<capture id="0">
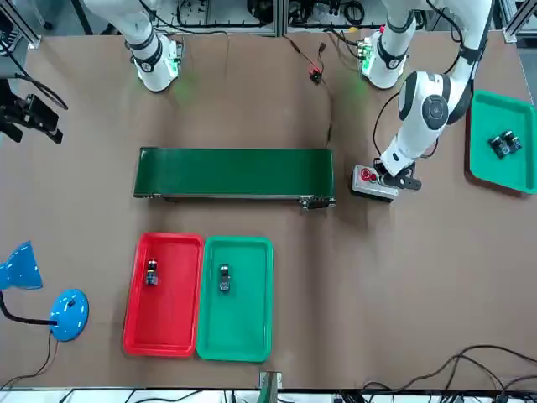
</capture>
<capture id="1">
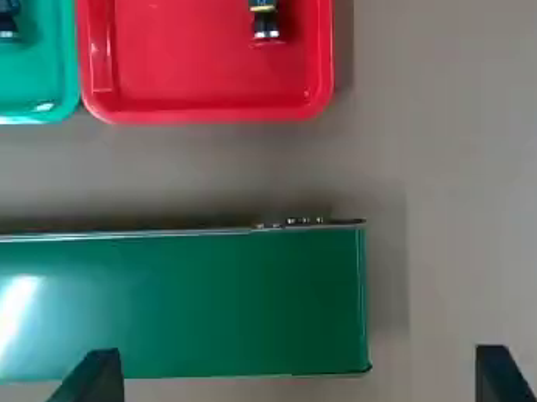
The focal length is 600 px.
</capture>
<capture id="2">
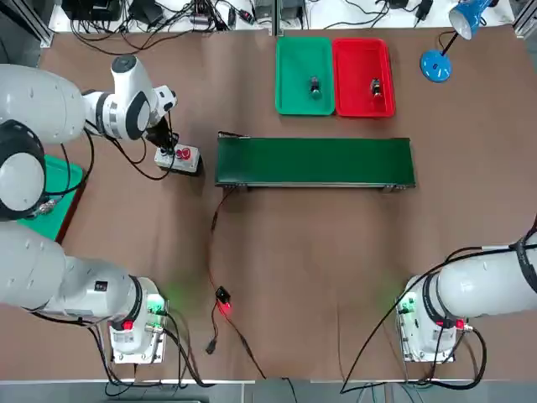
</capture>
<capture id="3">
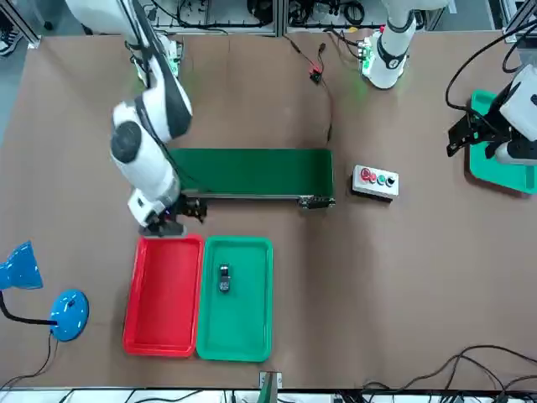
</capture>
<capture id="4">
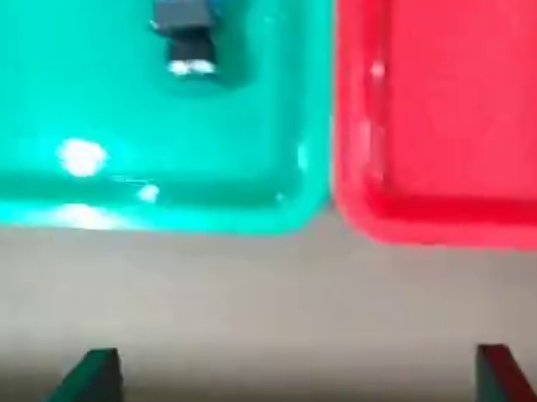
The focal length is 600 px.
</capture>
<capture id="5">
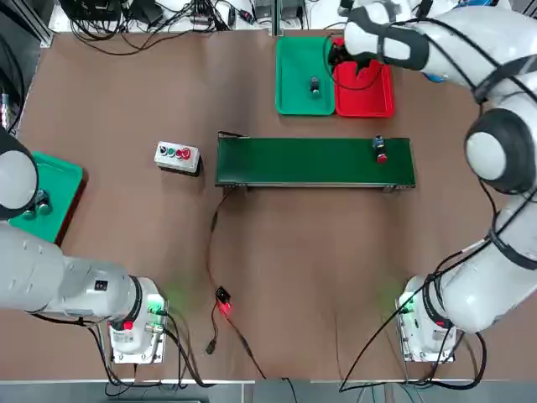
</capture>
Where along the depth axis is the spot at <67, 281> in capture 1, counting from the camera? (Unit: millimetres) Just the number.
643
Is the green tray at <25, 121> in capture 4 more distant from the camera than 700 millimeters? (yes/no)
No.
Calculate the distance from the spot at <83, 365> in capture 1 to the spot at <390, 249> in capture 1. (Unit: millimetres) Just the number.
556
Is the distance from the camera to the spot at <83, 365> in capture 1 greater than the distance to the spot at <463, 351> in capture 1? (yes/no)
No.
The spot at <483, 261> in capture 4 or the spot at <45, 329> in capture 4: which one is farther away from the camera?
spot at <45, 329> in capture 4
